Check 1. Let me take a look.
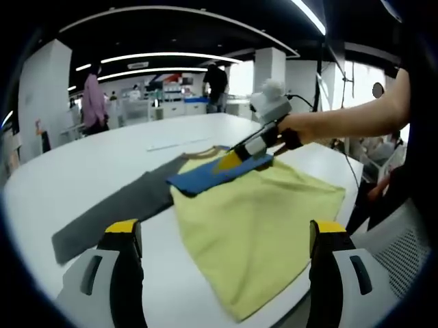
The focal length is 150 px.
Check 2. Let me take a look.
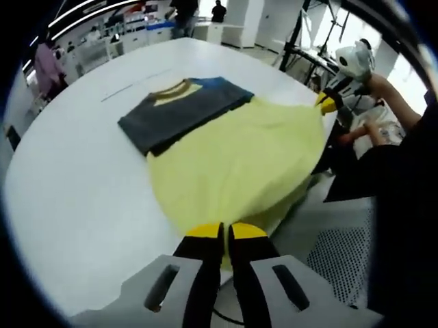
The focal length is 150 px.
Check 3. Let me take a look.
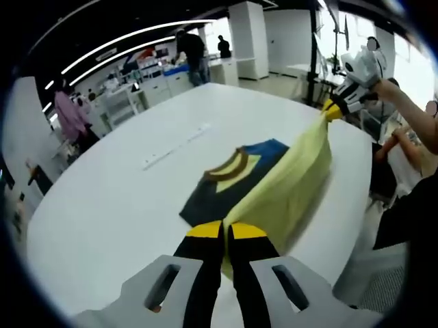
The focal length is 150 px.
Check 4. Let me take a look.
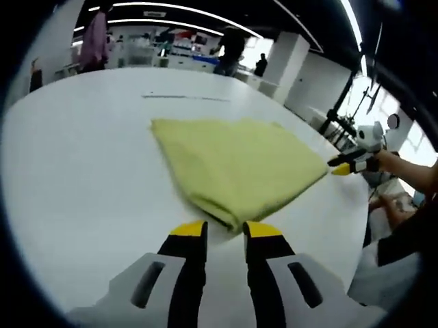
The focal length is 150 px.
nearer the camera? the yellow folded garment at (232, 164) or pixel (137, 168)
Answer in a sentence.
It looks like pixel (137, 168) is nearer.
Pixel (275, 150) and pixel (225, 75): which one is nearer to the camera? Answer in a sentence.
Pixel (275, 150) is in front.
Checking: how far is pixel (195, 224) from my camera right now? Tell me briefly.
0.10 m.
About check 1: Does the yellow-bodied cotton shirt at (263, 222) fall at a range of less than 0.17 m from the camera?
No
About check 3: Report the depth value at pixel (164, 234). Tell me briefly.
0.26 m or so.
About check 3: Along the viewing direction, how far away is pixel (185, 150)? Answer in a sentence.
The camera is 0.46 m from pixel (185, 150).
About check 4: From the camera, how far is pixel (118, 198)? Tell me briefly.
Estimated at 0.12 m.
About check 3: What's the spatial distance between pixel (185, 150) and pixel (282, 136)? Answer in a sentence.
The distance is about 0.32 m.
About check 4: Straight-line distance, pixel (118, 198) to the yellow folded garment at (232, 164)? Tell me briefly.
Around 0.16 m.
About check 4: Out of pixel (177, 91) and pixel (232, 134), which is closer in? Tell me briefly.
Pixel (232, 134), I think.
